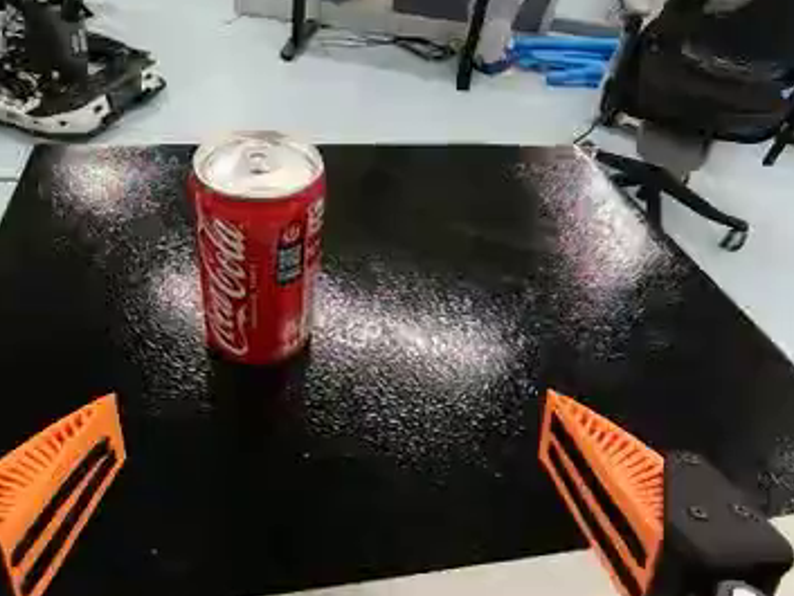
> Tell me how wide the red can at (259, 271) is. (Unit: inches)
2.2
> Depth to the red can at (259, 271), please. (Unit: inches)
9.2
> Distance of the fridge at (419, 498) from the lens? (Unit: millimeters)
235
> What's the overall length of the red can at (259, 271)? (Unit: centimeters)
11.4
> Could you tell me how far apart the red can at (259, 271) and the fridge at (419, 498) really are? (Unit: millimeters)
122
